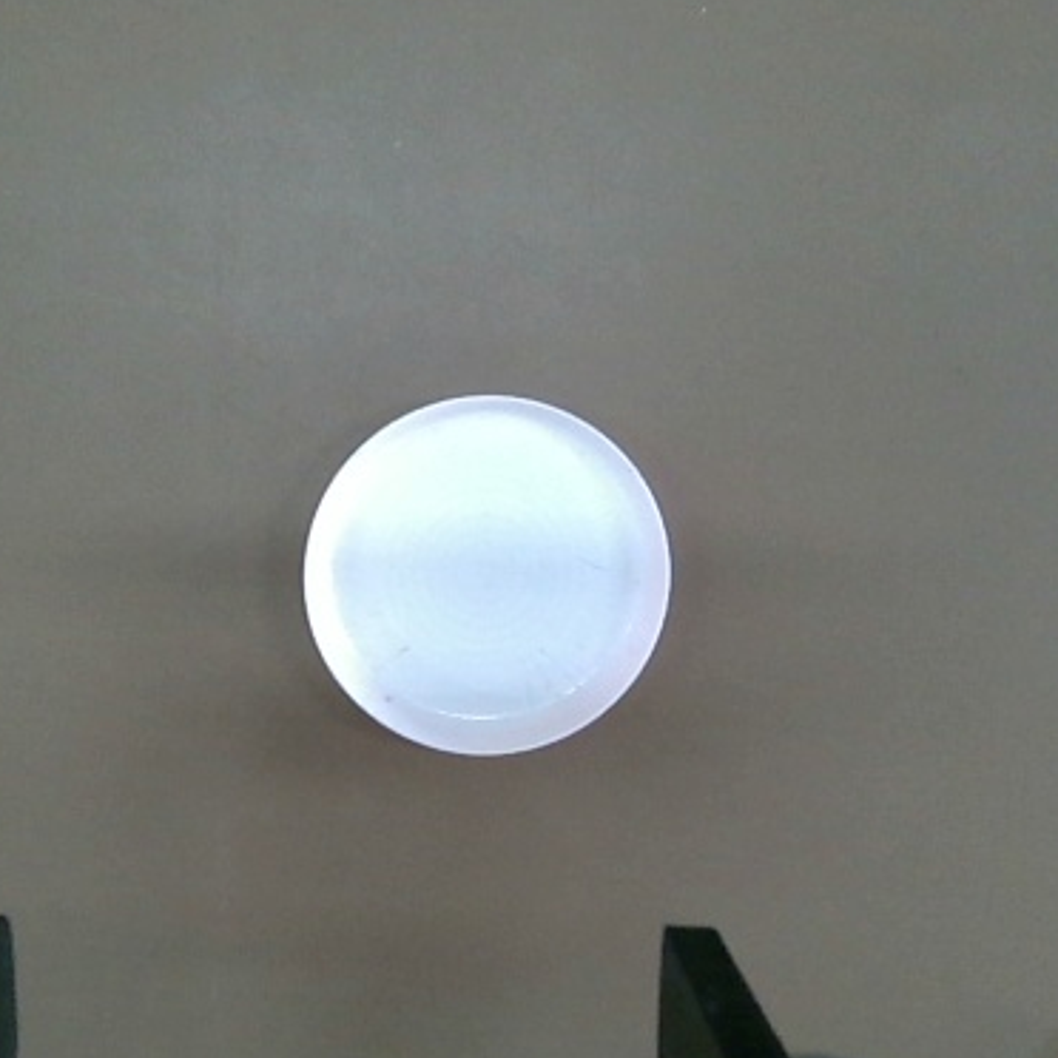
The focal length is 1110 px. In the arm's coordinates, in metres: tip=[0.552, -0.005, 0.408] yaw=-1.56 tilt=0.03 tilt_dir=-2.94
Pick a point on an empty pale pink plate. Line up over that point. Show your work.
Empty pale pink plate: pixel (484, 575)
Going straight down, the gripper lands at: (386, 552)
Gap right in the image ≈ 0.051 m
Gap up in the image ≈ -0.013 m
Image right, in the arm's axes = (cos(yaw), sin(yaw)) = (cos(-1.56), sin(-1.56)) = (0.011, -1.000)
Image up, in the arm's axes = (-sin(yaw), cos(yaw)) = (1.000, 0.011)
Move = gap right × image right + gap up × image up = 0.051 × (0.011, -1.000) + (-0.013) × (1.000, 0.011) = (-0.012, -0.051) m
Target = tip + move = (0.552, -0.005) + (-0.012, -0.051) = (0.540, -0.056) m
Distance to move = √((-0.012)² + (-0.051)²) = 0.052 m
Lined up to begin with (within 0.02 m)? 0.052 ≥ 0.02, so no
